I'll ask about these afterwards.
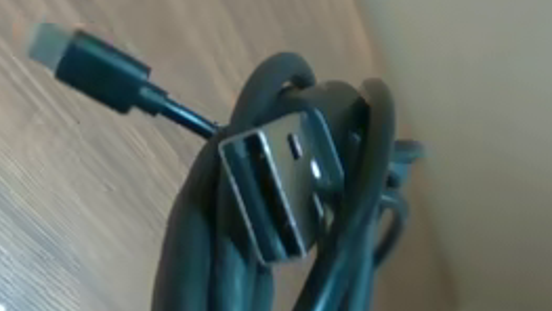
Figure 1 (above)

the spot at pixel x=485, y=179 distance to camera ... 72.6 cm
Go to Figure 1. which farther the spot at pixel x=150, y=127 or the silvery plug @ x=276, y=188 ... the spot at pixel x=150, y=127
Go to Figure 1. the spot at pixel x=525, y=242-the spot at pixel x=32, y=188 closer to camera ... the spot at pixel x=32, y=188
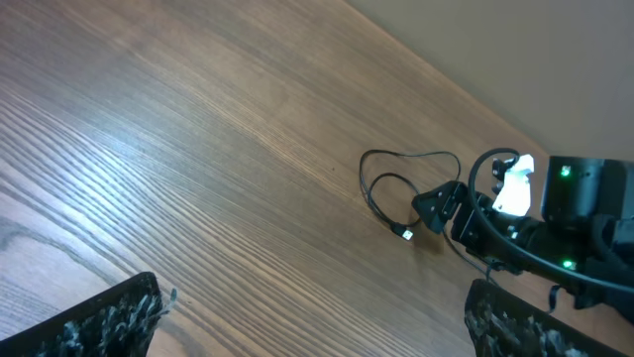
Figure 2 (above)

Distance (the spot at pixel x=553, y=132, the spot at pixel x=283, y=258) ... 64.1 cm
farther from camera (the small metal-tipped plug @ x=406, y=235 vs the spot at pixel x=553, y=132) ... the spot at pixel x=553, y=132
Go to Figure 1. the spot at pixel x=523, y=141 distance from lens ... 65.6 cm
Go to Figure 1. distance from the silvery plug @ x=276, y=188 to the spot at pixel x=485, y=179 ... 67.8 cm
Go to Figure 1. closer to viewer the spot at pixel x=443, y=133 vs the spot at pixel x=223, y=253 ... the spot at pixel x=223, y=253
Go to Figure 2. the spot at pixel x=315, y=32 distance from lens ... 57.4 cm
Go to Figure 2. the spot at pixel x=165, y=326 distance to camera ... 32.6 cm
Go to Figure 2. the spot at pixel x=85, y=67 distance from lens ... 39.7 cm
